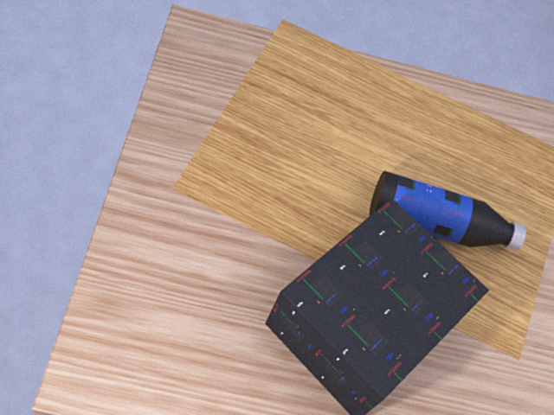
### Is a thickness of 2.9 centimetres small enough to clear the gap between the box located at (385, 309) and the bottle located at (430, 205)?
no

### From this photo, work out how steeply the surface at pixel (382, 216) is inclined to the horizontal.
approximately 0°

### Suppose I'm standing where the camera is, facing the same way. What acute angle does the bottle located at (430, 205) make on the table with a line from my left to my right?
approximately 14°

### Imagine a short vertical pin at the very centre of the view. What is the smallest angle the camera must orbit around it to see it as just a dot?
approximately 31°

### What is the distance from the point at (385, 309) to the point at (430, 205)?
approximately 16.3 centimetres

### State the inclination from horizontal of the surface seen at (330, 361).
approximately 90°

